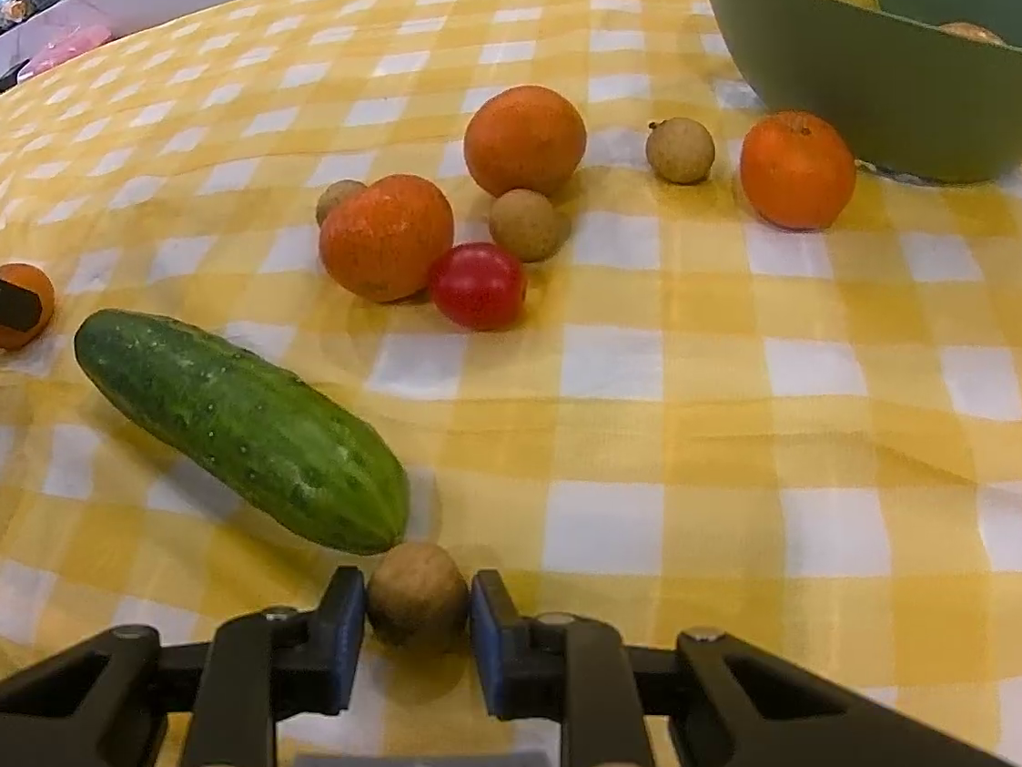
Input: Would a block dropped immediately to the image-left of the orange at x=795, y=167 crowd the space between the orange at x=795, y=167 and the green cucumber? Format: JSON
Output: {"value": "yes"}
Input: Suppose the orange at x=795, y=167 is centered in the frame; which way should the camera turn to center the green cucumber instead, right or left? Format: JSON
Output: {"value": "left"}
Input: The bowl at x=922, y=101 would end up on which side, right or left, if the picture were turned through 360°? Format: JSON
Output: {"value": "right"}
